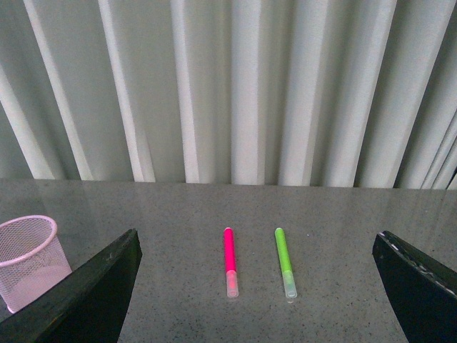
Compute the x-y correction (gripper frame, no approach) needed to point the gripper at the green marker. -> 7.7 cm right / 26.2 cm down
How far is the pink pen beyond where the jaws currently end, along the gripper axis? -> 27.6 cm
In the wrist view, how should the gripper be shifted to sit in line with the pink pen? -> 0.8 cm left / 26.3 cm down
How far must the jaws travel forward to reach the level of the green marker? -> 22.2 cm
